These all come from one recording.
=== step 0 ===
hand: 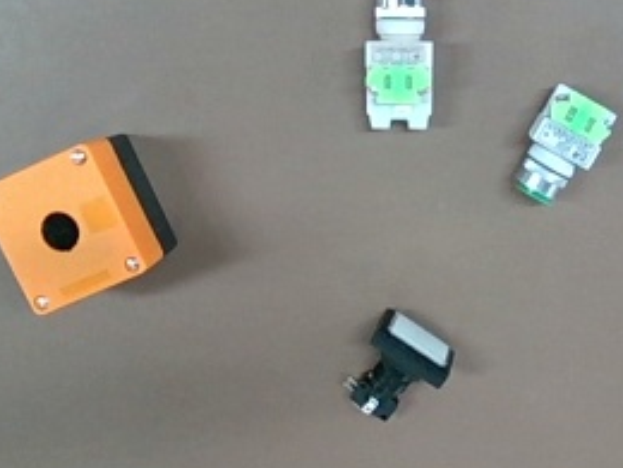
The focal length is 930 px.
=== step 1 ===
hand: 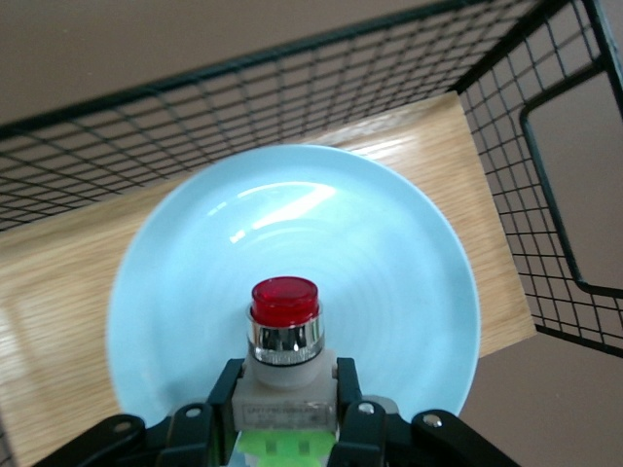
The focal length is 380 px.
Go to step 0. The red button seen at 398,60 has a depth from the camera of 0.51 m.
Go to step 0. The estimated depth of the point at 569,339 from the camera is 0.56 m.
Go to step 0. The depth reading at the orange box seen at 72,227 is 0.53 m.
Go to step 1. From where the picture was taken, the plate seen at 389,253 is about 0.21 m away.
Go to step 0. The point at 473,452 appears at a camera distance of 0.58 m.
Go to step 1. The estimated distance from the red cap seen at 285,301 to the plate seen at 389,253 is 0.11 m.
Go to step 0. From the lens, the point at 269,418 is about 0.60 m away.
